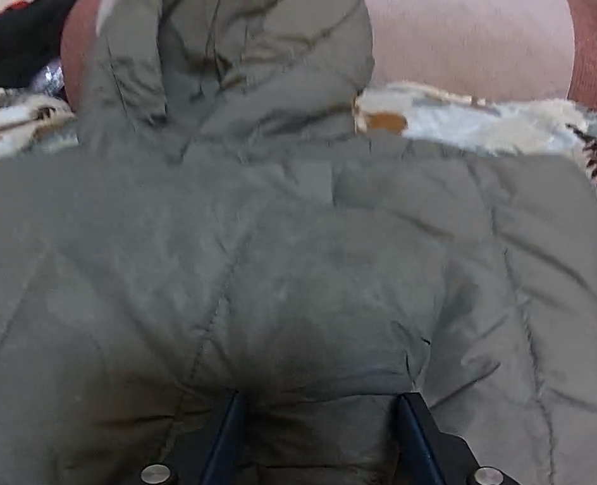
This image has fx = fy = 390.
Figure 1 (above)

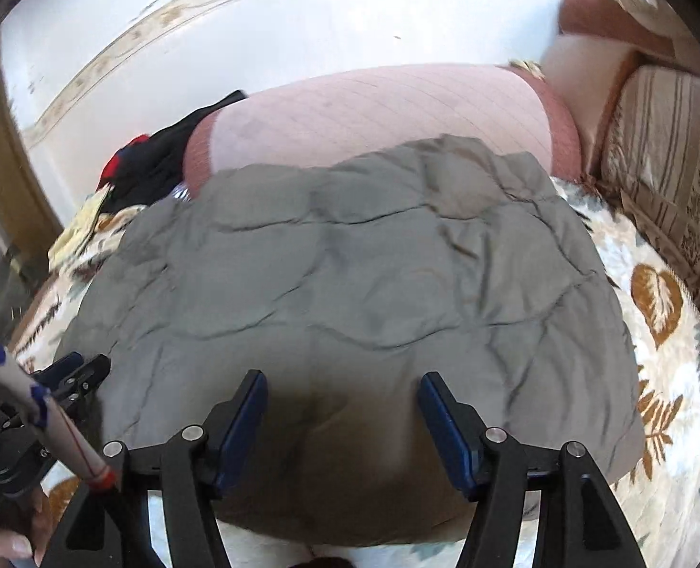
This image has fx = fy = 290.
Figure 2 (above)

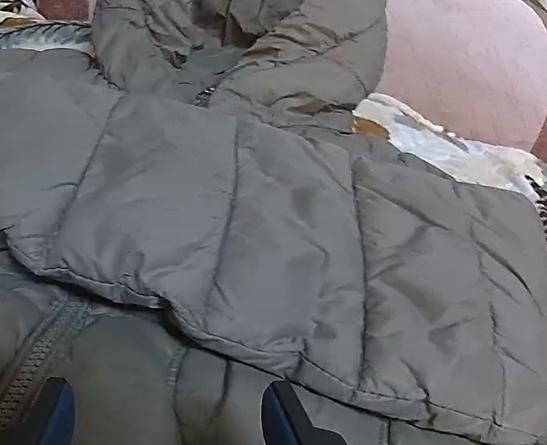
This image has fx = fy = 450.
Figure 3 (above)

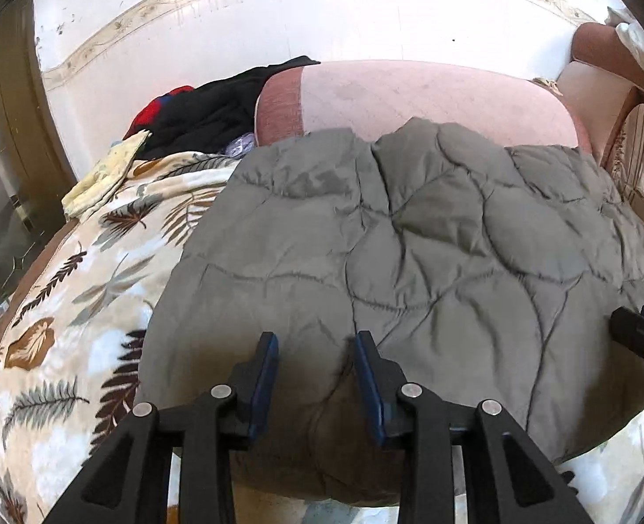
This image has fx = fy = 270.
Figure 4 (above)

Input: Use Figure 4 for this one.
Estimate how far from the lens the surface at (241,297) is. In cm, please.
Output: 14.5 centimetres
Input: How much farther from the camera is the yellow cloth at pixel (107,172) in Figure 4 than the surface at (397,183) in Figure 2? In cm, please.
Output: 28.2 centimetres
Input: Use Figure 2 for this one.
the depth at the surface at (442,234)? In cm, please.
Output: 18.9 centimetres
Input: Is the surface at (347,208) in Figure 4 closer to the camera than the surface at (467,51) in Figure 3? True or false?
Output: true
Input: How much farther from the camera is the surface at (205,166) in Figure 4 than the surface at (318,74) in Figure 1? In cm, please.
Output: 20.3 centimetres
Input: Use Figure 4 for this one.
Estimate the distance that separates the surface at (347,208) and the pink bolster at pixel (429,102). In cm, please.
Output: 36.6 centimetres
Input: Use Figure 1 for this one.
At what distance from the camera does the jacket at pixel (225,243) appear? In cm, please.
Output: 13.2 centimetres
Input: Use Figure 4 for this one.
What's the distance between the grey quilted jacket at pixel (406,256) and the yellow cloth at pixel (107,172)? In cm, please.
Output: 72.3 centimetres
